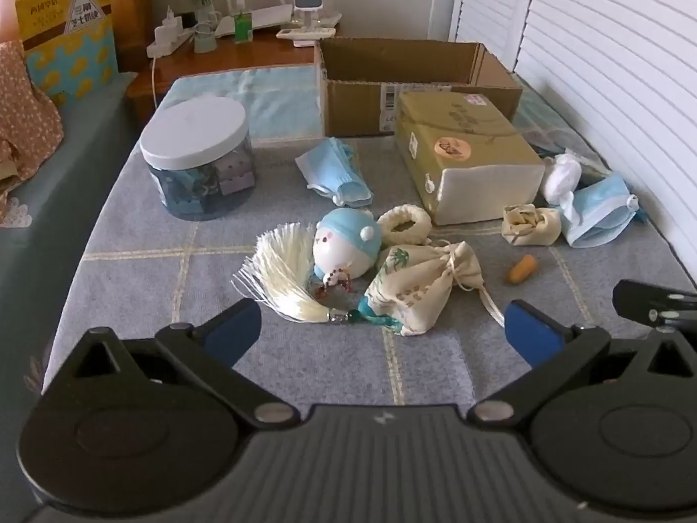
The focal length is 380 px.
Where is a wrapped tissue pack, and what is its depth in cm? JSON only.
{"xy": [468, 153], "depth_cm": 28.6}
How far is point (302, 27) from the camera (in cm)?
80.3
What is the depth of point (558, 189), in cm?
29.7
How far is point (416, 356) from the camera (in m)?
0.23
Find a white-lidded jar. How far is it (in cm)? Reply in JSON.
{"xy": [197, 158], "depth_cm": 25.7}
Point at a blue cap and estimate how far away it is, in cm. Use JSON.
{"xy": [345, 246], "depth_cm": 23.9}
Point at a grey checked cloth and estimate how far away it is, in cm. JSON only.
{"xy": [137, 278], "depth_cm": 24.6}
